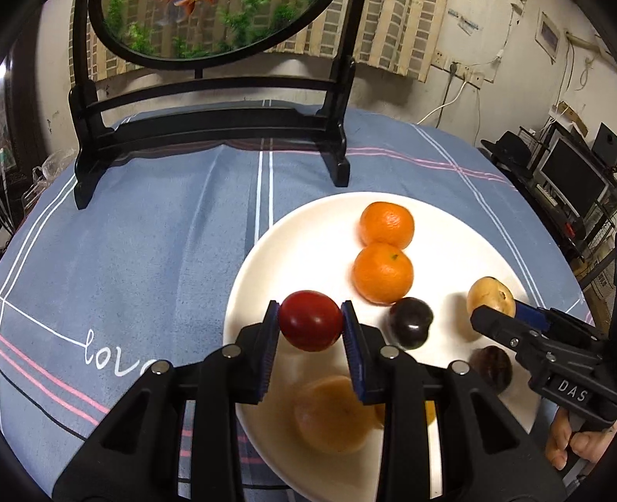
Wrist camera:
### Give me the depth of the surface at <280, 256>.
16.6 cm.

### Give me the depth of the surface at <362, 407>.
9.6 cm.

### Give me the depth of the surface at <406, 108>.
85.0 cm.

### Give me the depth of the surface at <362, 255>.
16.5 cm.

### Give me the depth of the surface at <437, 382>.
6.7 cm.

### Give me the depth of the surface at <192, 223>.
19.0 cm.

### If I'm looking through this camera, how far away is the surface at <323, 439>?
8.6 cm.

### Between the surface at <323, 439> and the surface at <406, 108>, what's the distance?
112.5 cm.

